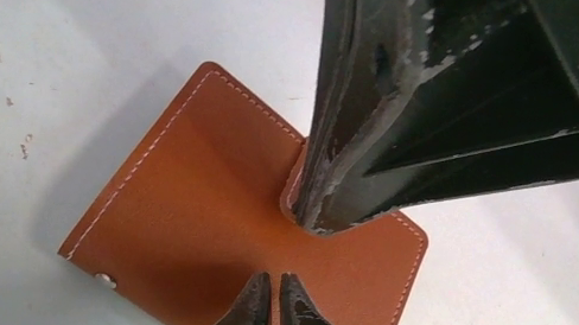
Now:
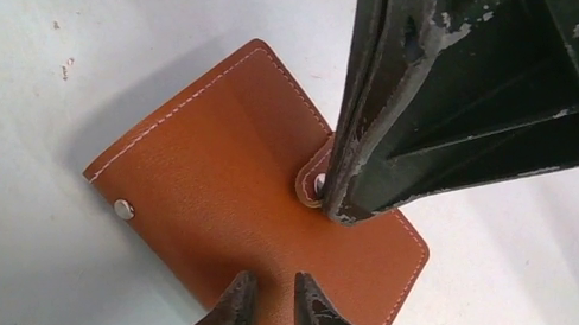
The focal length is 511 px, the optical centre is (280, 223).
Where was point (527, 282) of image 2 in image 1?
[544, 275]
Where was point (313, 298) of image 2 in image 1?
on the gripper
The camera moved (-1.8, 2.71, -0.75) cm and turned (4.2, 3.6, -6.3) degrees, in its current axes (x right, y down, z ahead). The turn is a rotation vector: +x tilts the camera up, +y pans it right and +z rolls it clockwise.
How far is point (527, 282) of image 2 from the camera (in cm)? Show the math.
In image 1: (544, 275)
Lens distortion: small
Without the rotation = (544, 275) rotated by (-4.2, -3.6, 6.3) degrees = (498, 338)
Parallax in y = 338 − 282 = 56 px
Pixels from centre = 338 − 223 = 115 px
Depth = (focal length × move down − pixels from centre × move ahead) / parallax = (511 × 2.71 − 115 × (-0.75)) / 56 = (1384.81 − (-86.25)) / 56 = 1471.06 / 56 = 26.3 cm
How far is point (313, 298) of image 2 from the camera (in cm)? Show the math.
In image 1: it moves with the camera, so can't triangulate
Depth ≈ 12.0 cm
